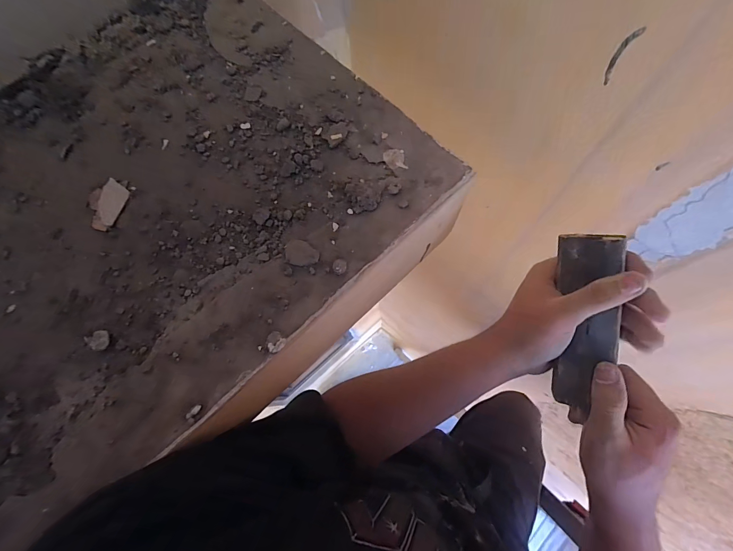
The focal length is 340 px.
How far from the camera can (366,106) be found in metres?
0.270

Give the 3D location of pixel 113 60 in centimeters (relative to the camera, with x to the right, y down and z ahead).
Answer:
(-22.2, -18.9, 29.7)

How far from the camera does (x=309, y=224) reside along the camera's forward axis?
0.785ft

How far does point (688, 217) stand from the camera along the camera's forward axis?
29.3 centimetres

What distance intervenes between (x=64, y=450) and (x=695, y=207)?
486 millimetres

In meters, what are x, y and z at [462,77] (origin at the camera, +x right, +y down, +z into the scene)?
(0.107, -0.220, 0.377)

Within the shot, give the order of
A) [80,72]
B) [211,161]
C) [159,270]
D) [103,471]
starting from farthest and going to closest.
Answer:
[80,72] → [211,161] → [159,270] → [103,471]

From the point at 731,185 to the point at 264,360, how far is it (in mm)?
357

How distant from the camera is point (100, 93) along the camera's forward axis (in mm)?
288

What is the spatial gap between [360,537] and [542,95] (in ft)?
1.267

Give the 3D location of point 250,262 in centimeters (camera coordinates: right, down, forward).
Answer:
(-8.0, -0.9, 23.2)

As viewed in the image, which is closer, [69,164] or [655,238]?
[69,164]

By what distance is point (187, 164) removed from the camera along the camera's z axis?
10.36 inches

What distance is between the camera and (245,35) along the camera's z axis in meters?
0.303

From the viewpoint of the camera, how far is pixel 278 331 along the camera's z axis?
214mm

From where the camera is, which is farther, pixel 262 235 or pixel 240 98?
pixel 240 98

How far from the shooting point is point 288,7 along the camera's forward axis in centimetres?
39.4

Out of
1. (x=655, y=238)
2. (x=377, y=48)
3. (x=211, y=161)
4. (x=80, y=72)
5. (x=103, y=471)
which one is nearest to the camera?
(x=103, y=471)

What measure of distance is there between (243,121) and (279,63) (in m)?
0.065

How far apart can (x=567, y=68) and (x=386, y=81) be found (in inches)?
10.00

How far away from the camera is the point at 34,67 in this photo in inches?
10.86

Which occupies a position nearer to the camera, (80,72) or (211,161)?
(211,161)

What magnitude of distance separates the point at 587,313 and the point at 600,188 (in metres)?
0.170
